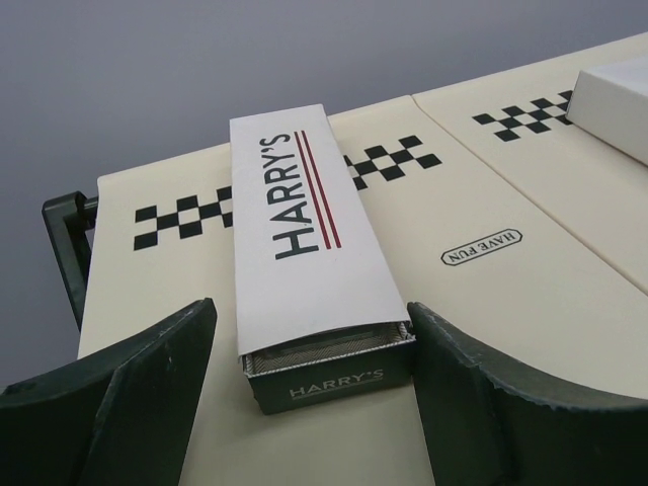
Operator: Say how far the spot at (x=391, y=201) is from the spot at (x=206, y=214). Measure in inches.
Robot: Just about 4.2 in.
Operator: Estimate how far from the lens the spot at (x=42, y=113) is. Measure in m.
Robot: 0.263 m or so.
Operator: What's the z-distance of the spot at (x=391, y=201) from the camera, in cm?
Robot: The camera is 21.9 cm from the spot at (x=391, y=201).
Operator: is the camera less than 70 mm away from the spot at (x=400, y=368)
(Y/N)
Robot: N
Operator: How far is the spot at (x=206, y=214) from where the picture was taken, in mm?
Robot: Its depth is about 227 mm.
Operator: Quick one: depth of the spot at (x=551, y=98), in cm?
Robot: Maybe 28.0 cm.
